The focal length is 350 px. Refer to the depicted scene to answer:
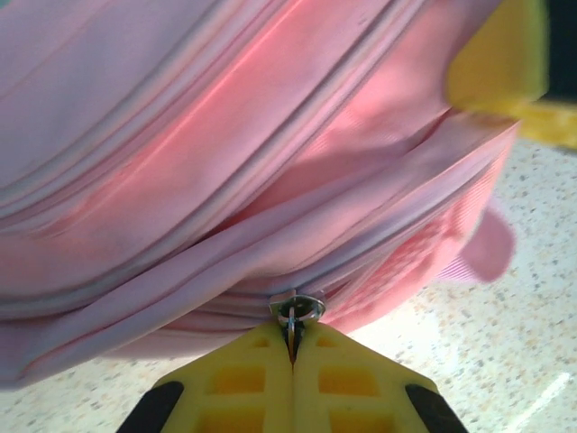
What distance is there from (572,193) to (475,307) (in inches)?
4.19

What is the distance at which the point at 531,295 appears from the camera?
216mm

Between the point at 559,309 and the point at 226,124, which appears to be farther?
the point at 559,309

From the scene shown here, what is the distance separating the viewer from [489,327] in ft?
0.682

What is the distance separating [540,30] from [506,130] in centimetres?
2.8

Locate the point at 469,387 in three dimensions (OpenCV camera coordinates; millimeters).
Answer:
(105, 99, 201)

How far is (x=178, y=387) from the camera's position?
0.062 meters

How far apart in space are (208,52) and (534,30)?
0.288 feet

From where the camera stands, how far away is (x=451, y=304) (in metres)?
0.204

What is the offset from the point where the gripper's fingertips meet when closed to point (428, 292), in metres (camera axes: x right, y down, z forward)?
(0.080, 0.010, 0.109)

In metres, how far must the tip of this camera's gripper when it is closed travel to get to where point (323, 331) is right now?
0.013

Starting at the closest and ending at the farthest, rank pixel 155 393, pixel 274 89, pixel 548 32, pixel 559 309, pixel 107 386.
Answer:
pixel 155 393
pixel 548 32
pixel 274 89
pixel 107 386
pixel 559 309

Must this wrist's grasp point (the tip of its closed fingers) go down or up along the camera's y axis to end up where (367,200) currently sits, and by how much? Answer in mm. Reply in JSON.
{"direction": "up", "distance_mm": 39}

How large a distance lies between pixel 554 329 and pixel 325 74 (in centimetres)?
22.2

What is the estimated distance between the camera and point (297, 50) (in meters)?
0.108

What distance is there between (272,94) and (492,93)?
0.063 m

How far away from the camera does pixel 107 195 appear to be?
103 millimetres

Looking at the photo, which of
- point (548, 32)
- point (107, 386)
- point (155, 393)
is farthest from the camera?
point (107, 386)

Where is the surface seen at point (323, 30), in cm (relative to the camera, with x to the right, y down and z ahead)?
(1.1, -5.7, 10.8)

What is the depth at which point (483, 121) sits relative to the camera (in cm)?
10.5

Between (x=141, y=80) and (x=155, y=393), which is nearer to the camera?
(x=155, y=393)

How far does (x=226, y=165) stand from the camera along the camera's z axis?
0.106 meters

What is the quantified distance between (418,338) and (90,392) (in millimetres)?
171

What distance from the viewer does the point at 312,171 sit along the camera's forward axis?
110mm

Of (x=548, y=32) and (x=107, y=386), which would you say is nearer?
(x=548, y=32)

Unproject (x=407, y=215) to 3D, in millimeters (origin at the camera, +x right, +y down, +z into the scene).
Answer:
(34, 0, 100)

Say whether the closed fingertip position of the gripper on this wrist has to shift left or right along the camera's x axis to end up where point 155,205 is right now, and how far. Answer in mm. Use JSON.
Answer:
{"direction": "left", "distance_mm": 41}
